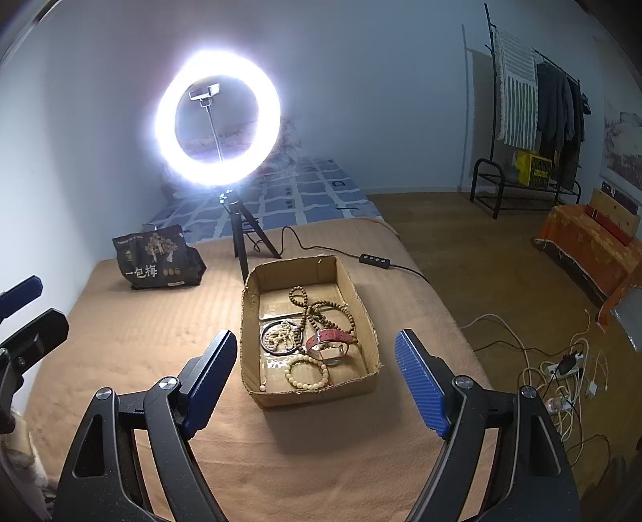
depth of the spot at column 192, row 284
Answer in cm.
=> 52.3
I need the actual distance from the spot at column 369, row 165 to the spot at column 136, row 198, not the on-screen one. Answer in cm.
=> 151.1
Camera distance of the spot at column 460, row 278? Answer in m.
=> 0.953
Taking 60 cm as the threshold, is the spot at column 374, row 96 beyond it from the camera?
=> Yes
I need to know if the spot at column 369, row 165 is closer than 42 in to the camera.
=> No
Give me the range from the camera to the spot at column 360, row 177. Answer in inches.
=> 67.7
